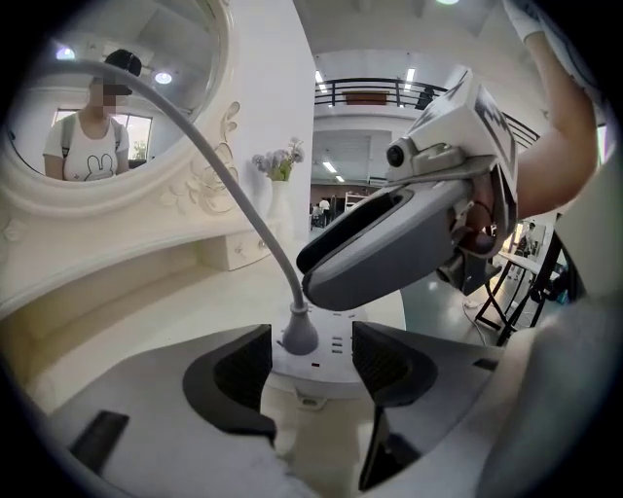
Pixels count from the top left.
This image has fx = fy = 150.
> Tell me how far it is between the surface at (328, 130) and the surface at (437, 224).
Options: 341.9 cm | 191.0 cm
341.9 cm
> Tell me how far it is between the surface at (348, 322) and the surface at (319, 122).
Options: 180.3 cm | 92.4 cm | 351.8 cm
351.8 cm
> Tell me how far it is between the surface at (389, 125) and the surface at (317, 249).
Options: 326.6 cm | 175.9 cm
326.6 cm
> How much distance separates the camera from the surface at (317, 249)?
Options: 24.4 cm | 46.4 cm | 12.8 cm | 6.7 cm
12.8 cm
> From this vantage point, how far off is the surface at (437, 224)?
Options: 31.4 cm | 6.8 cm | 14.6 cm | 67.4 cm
6.8 cm
